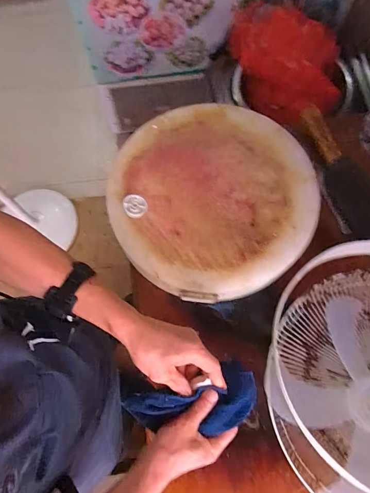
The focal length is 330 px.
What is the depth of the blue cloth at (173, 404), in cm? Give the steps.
Edge pixels: (122, 407), (256, 388)
Physical span ≈ 18.8 cm
Span in pixels = √((256 - 122)² + (407 - 388)²) = 135 px
Depth = focal length × physical span / span in pixels = 330 × 18.8 / 135 = 46.0 cm
